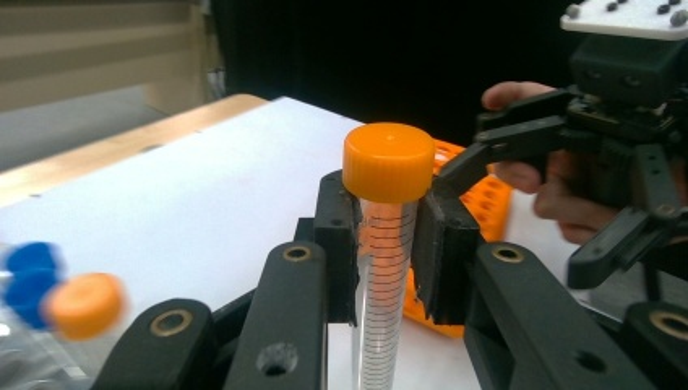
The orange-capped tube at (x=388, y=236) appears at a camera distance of 93 millimeters.
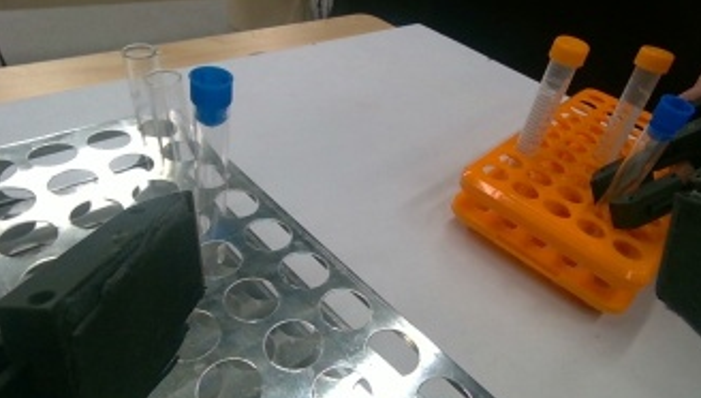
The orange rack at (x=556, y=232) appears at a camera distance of 264 millimeters.
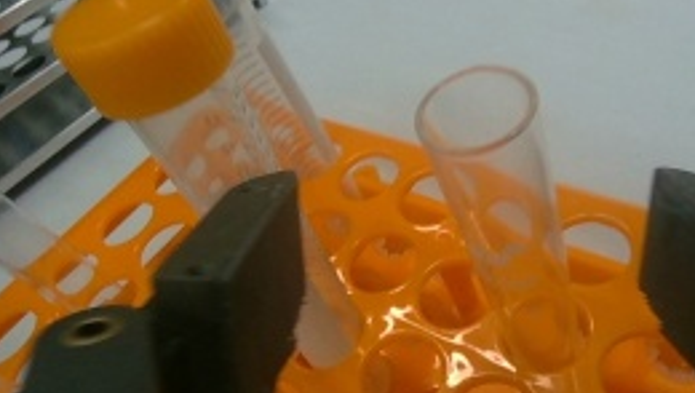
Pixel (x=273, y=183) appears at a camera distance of 89 millimeters.
